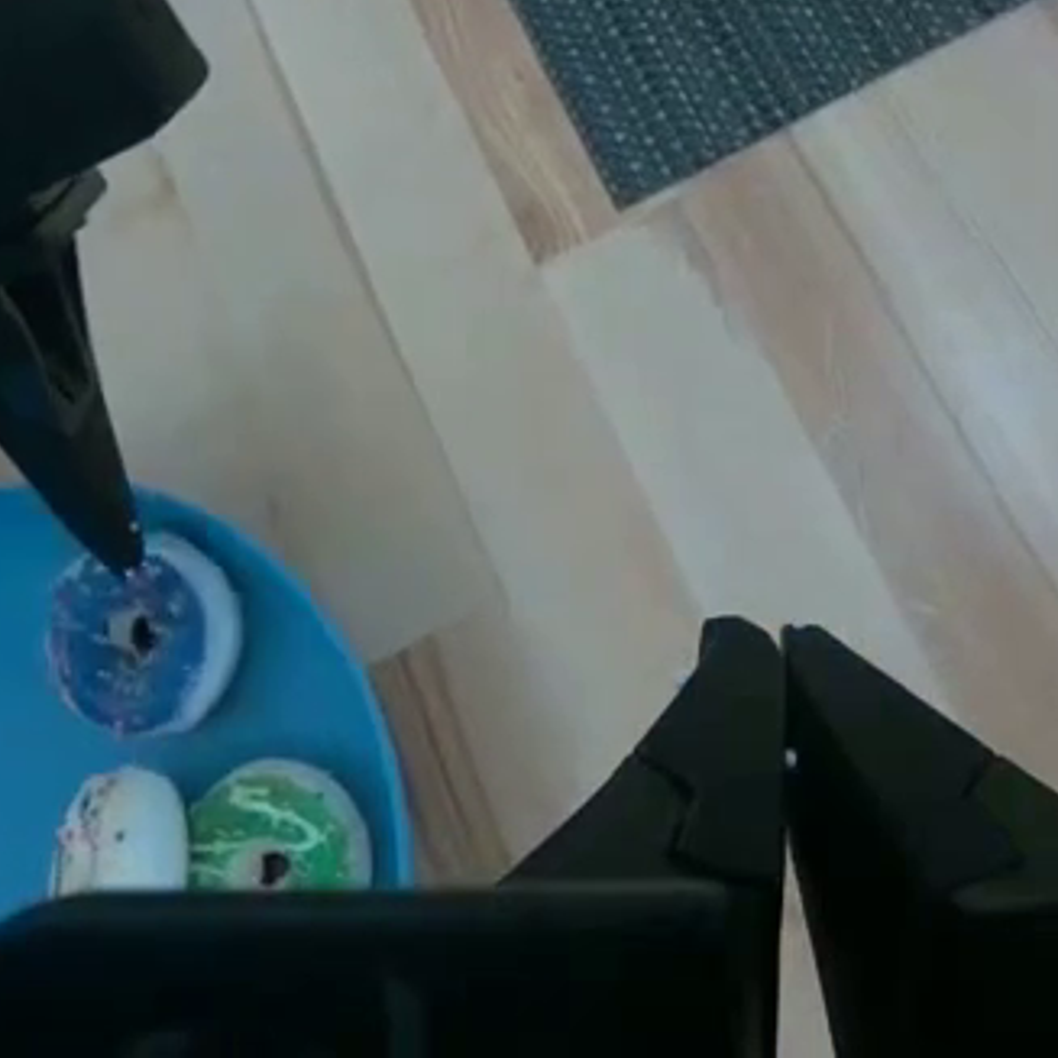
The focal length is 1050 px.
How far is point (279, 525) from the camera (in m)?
0.28
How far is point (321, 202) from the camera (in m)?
0.30
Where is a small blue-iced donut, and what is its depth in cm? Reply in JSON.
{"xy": [143, 626], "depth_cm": 25.6}
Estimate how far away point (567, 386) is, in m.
0.28
